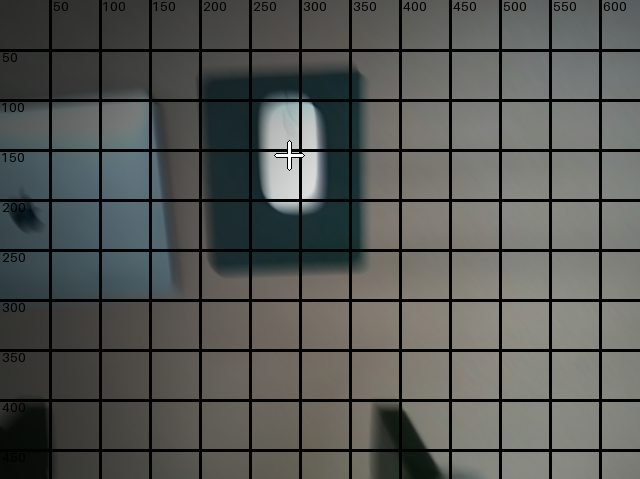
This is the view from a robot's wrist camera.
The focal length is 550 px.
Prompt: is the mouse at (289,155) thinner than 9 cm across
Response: yes

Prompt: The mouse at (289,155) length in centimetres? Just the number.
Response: 11.4

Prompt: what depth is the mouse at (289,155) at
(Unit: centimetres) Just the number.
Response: 56.3

